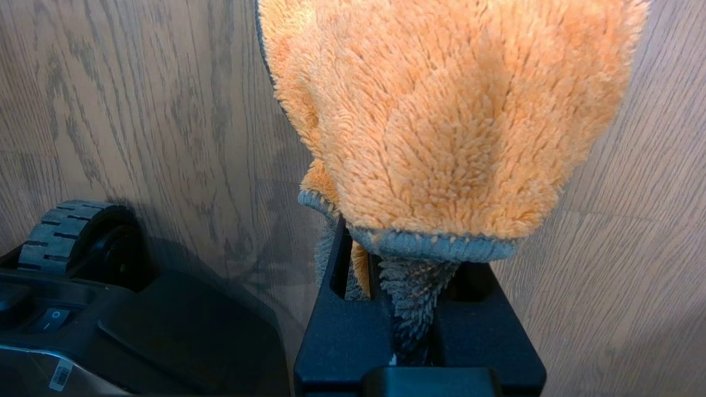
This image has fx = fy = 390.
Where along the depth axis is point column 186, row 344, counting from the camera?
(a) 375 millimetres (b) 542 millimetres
a
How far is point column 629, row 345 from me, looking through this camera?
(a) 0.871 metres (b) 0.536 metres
b
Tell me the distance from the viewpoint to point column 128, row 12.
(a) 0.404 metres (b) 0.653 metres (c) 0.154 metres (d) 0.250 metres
a
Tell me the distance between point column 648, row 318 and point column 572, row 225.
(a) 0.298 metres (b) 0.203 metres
b
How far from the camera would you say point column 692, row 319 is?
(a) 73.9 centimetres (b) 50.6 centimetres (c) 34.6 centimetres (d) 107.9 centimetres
b
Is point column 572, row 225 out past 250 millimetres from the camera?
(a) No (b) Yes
b
